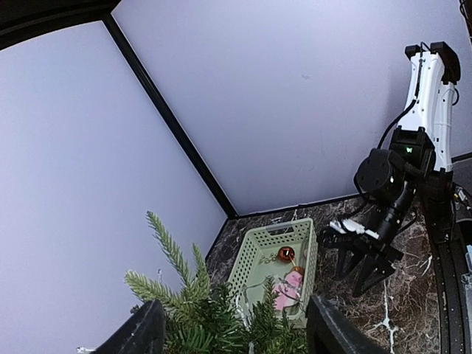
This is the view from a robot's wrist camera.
Input: How would the gripper need to translate, in its own coordinates, for its tips to touch the treetop seen at x=206, y=318? A rough figure will do.
Output: 21 mm to the left, 86 mm down, 55 mm forward
